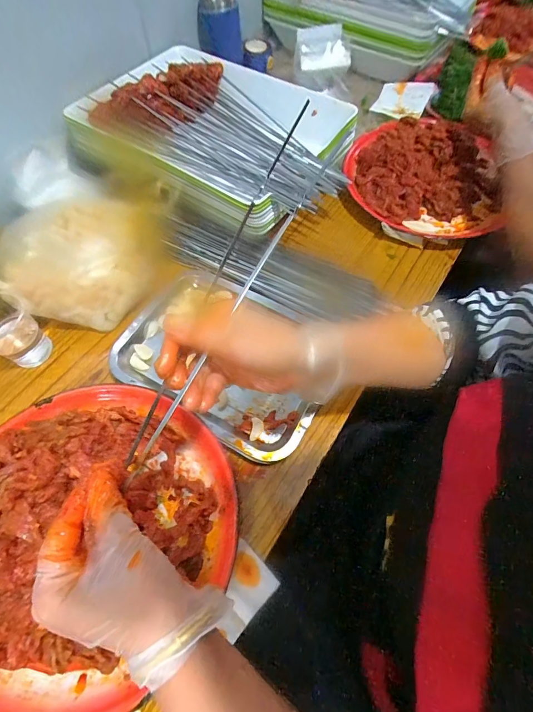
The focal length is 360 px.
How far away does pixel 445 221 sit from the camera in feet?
1.941

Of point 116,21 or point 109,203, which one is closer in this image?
point 109,203

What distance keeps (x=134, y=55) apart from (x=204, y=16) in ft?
0.478

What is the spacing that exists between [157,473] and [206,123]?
0.557 m

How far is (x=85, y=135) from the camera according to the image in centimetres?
57.0

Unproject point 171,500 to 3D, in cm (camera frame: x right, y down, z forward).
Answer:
(-10.0, 15.1, 38.2)

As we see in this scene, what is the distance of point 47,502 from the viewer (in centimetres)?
32.5

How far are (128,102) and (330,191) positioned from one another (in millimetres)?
332

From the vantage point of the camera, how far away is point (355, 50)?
0.748m

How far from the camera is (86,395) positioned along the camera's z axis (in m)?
0.417

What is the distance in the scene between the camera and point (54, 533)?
0.224 meters

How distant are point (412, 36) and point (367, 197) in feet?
1.313

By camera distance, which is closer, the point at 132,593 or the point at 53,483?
the point at 132,593

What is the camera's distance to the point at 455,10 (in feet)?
2.654

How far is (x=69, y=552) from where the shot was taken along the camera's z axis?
0.220m

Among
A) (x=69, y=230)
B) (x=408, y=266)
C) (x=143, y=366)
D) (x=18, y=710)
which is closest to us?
(x=18, y=710)

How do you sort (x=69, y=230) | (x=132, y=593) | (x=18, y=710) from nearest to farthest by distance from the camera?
(x=132, y=593) < (x=18, y=710) < (x=69, y=230)

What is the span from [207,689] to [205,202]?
0.511 metres

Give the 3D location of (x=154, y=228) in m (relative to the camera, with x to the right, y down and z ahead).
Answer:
(-0.167, -0.191, 0.545)

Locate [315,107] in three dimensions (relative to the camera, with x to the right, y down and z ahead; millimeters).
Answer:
(77, -391, 572)

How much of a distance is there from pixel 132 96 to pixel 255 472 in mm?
573

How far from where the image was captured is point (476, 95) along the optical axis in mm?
554

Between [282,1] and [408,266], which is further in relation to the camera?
[282,1]
